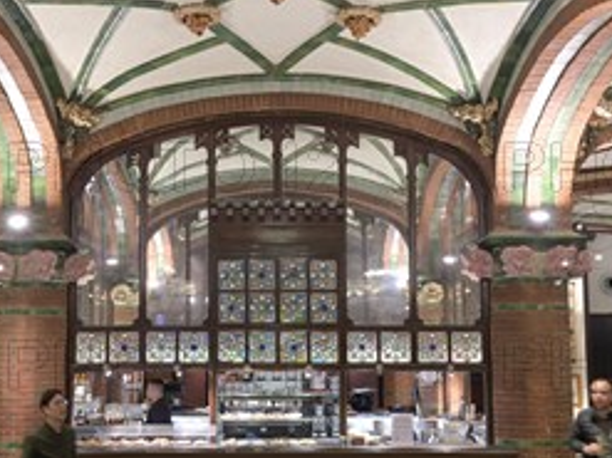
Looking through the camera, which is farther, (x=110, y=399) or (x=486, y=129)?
(x=110, y=399)

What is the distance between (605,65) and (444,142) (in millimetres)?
1981

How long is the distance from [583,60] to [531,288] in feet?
7.12

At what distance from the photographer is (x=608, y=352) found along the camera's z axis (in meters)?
19.8

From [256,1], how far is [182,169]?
122 inches

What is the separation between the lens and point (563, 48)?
26.2 feet

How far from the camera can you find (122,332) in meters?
9.51

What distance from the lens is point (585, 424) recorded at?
772cm

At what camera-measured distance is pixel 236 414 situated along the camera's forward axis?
9.70 m

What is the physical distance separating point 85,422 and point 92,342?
39.9 inches

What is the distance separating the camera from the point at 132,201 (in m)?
10.1

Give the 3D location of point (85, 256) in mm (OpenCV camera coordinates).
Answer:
(-2201, 272, 9448)

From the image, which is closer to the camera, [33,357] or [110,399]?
[33,357]

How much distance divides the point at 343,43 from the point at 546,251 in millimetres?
2706

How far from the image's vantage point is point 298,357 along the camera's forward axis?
950 centimetres

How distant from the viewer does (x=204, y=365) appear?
9448 mm

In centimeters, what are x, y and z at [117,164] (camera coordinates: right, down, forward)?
(-201, -69, 1015)

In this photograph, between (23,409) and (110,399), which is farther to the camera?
(110,399)

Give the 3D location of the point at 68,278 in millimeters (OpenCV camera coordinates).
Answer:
(-2340, 488, 9305)

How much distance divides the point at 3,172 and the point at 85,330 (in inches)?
69.6

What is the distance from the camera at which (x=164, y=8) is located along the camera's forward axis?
807cm
